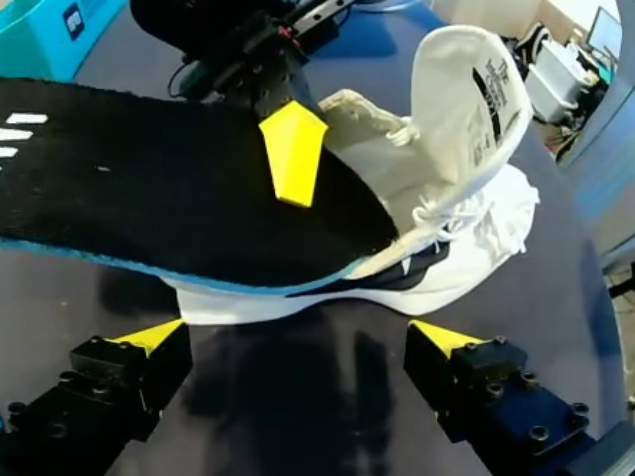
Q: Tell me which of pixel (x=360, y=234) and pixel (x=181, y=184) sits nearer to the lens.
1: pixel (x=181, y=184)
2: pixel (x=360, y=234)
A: 1
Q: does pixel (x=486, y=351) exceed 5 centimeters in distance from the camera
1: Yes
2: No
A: 1
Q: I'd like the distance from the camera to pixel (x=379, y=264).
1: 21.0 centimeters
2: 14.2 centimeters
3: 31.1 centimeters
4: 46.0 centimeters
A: 2
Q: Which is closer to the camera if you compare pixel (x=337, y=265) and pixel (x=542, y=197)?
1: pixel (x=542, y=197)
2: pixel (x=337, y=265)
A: 2
